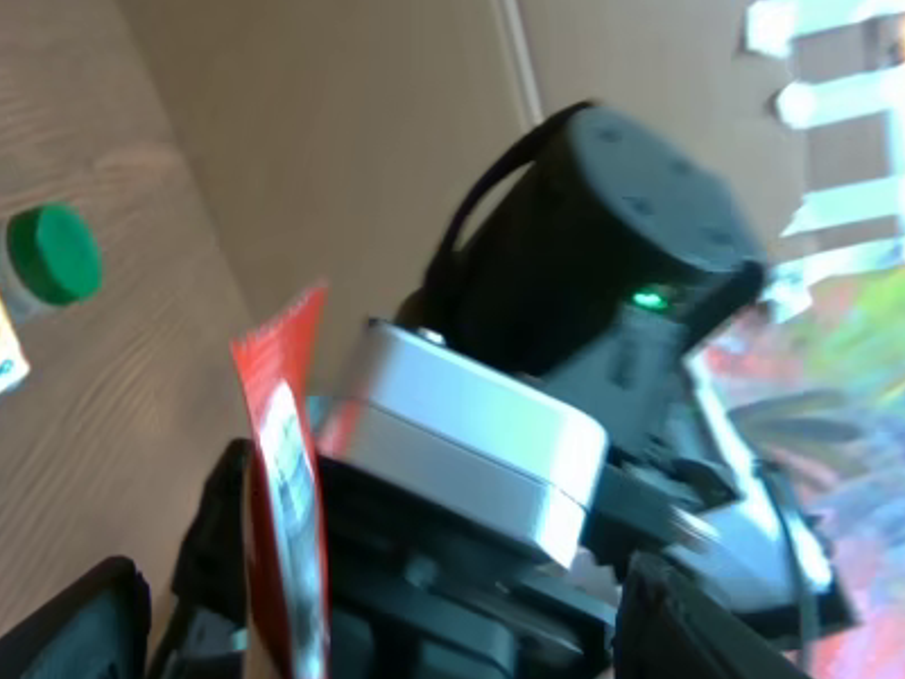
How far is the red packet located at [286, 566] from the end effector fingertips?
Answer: 1.3 cm.
